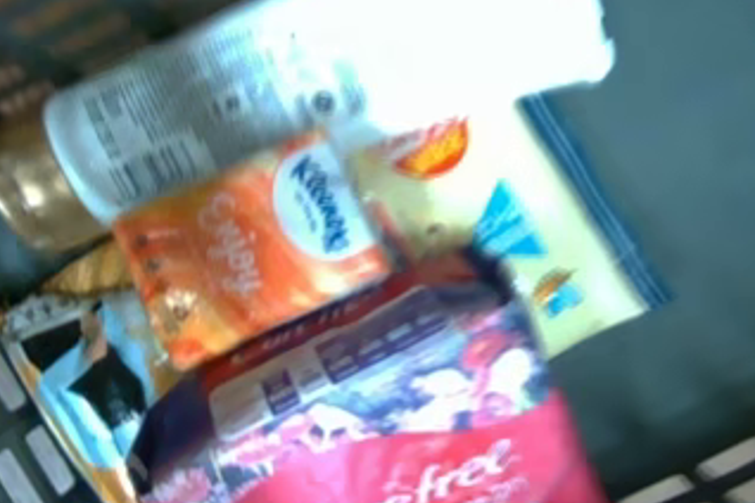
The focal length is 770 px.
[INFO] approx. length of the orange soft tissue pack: 7 cm
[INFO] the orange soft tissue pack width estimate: 5 cm
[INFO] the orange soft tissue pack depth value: 24 cm
